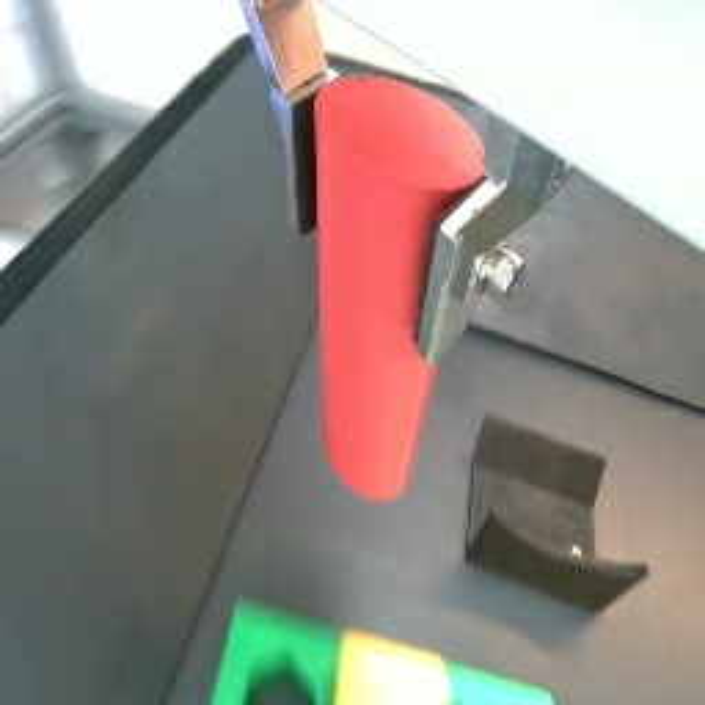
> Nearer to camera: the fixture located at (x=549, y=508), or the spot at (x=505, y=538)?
spot at (x=505, y=538)
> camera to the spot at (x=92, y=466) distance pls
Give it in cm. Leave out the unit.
30.3
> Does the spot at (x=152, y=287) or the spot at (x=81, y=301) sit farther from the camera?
spot at (x=152, y=287)
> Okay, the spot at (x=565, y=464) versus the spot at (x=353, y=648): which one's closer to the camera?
spot at (x=353, y=648)
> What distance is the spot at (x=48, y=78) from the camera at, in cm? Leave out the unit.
68.8
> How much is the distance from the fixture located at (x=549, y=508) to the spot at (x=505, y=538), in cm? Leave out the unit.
9.8
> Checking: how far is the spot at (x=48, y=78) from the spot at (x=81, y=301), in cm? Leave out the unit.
56.1
